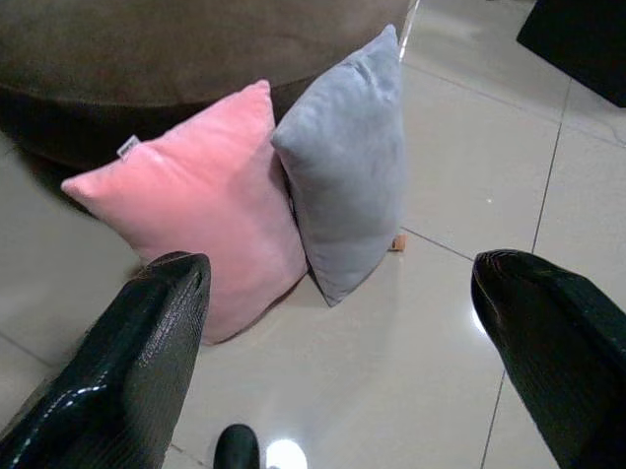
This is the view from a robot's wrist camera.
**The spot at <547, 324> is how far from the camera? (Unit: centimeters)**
about 7.4 cm

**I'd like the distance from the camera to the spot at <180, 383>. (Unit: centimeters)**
about 8.4 cm

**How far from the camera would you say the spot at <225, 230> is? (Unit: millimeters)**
about 519 mm

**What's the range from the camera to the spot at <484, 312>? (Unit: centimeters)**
about 10.0 cm

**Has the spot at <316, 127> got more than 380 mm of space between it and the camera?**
yes

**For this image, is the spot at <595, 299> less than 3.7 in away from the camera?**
yes

